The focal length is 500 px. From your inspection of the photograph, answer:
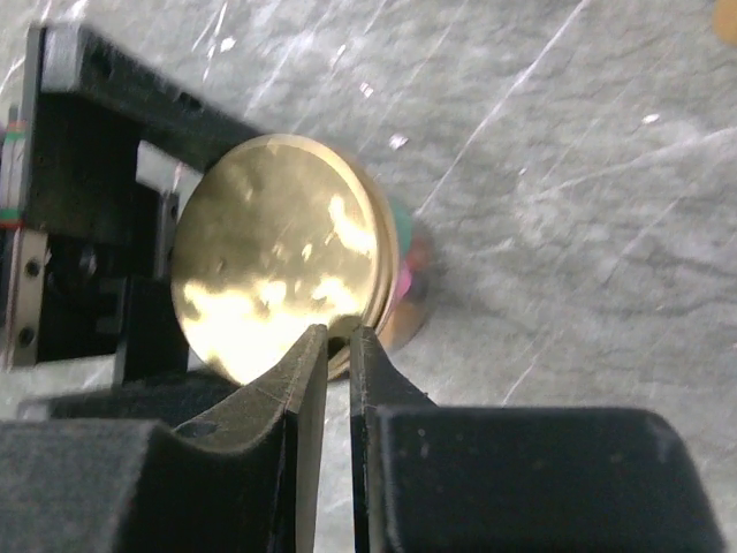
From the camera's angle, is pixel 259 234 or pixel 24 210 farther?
pixel 259 234

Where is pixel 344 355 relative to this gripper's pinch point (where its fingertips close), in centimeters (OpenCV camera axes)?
(0.1, 0.6, 0.5)

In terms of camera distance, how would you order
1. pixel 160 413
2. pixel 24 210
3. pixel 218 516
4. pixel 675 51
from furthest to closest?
pixel 675 51 → pixel 160 413 → pixel 24 210 → pixel 218 516

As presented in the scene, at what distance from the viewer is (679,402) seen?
0.18 meters

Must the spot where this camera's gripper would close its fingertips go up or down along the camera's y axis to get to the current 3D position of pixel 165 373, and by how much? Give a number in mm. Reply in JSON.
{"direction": "down", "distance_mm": 22}

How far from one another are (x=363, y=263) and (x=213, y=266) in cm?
5.7

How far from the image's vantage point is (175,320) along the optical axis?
0.689ft

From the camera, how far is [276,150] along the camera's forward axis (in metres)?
0.16

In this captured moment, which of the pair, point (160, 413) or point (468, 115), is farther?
point (468, 115)

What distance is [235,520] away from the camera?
55 mm

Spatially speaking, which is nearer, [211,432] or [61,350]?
[211,432]

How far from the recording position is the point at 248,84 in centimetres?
25.2

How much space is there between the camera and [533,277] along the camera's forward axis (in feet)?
0.65

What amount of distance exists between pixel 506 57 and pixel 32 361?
0.670 ft

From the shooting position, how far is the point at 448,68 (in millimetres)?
214

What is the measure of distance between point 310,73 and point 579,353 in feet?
0.57

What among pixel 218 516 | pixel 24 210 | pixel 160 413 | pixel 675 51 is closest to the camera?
pixel 218 516

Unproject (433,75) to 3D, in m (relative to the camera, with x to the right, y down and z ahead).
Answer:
(0.028, -0.087, 0.216)

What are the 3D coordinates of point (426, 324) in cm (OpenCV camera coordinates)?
(2.5, 2.0, 21.3)

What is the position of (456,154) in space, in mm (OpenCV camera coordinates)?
(37, -51, 211)

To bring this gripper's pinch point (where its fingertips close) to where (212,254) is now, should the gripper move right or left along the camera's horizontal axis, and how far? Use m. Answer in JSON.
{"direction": "left", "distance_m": 0.046}

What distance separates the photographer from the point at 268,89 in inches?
9.72

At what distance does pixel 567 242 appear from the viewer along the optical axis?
0.636ft

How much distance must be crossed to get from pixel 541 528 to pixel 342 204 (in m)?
0.13

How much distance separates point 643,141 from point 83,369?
305 mm

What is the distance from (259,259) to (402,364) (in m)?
0.08

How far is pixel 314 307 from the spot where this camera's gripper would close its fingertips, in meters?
0.01
